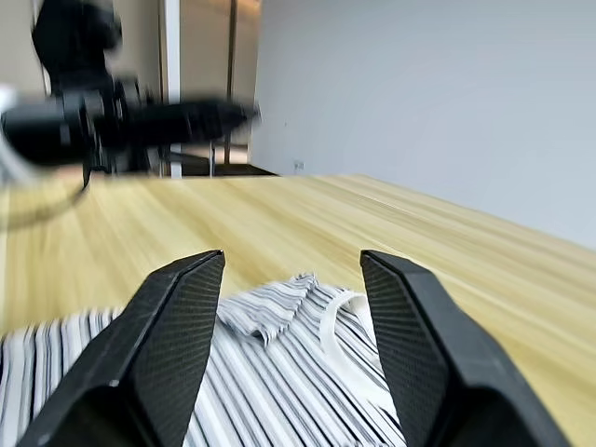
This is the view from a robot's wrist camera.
Prompt: Which object has the greater depth, pixel (188, 274) or pixel (294, 197)?
Options: pixel (294, 197) | pixel (188, 274)
Response: pixel (294, 197)

Prompt: Which object has the greater depth, pixel (41, 300) or pixel (4, 352)?
Options: pixel (4, 352) | pixel (41, 300)
Response: pixel (41, 300)

Prompt: Which object has the greater depth, pixel (542, 392) or pixel (113, 111)?
Options: pixel (542, 392) | pixel (113, 111)
Response: pixel (542, 392)

Prompt: Work out how far pixel (128, 143) is from the camera's viewpoint.
Options: 194 mm | 100 mm
Response: 194 mm

Prompt: Give me the direct distance from pixel (4, 352) to pixel (41, 300).
Options: 74 mm | 133 mm
Response: 74 mm

